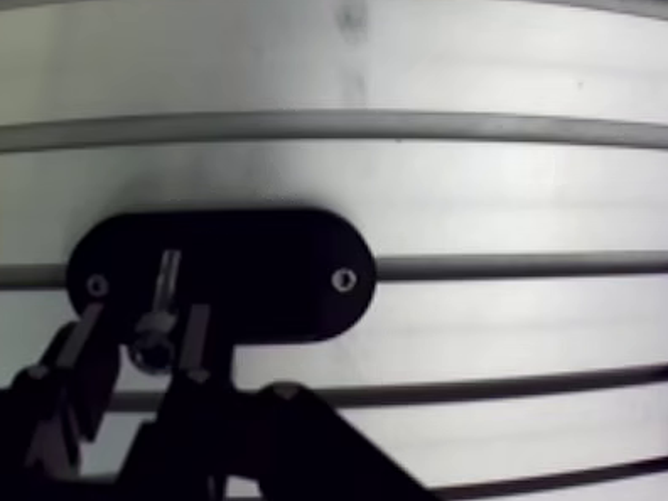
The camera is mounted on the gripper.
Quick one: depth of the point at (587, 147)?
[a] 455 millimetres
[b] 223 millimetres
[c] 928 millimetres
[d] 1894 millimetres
[b]

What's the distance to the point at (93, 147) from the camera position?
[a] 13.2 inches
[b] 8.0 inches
[b]

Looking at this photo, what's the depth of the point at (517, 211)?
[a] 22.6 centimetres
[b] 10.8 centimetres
[a]

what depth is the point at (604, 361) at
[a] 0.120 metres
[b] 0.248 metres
[b]

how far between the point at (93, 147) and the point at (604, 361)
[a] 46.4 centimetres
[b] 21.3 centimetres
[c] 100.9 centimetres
[b]

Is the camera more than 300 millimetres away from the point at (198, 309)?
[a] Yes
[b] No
[b]

